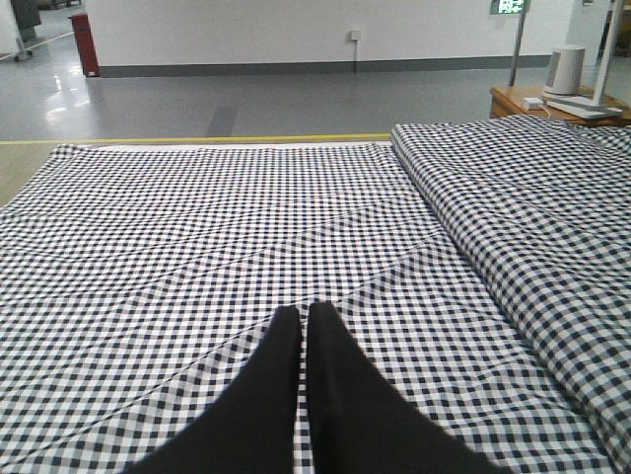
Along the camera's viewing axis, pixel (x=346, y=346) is 0.097 meters out.
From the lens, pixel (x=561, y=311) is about 0.681 meters away.
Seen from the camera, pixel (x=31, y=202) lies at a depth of 1.206 meters.
